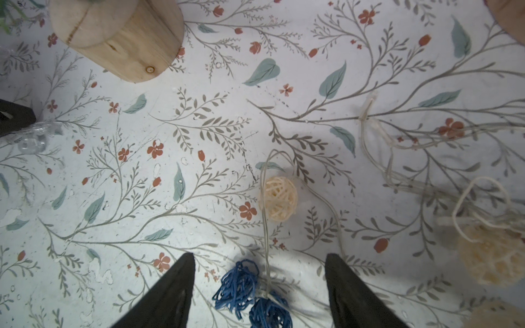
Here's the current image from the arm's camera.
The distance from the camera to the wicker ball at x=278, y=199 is 14.5 centimetres.
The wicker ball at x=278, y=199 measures 2.7 centimetres across.
